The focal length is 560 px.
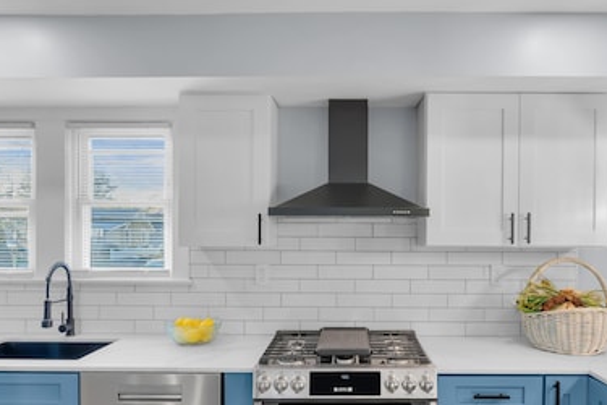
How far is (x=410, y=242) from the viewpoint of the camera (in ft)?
10.1

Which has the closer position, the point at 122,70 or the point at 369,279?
the point at 122,70

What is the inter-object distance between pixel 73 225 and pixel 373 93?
1.87 m

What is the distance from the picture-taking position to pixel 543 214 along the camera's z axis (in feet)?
8.89

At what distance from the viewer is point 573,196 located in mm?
2696

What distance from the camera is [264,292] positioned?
3.16m

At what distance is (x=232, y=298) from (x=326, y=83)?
1.32 m

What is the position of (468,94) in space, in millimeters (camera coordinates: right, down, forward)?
(822, -530, 2746)

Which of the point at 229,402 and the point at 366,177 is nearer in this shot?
the point at 229,402

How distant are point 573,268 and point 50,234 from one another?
2960mm

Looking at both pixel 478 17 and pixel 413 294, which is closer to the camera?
pixel 478 17

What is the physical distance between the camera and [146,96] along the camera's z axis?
296 cm

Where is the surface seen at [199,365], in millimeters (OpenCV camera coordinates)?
(-458, 729, 2492)

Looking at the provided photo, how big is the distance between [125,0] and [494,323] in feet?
8.02

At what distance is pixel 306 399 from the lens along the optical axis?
233 centimetres

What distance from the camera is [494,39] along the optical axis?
2.48 metres

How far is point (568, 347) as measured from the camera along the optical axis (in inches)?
100

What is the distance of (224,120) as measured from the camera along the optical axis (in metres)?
2.85

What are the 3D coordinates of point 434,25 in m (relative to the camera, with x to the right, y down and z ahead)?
(0.59, -0.79, 2.50)

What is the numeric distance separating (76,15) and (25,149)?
1070mm

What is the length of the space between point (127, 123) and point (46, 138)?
18.2 inches
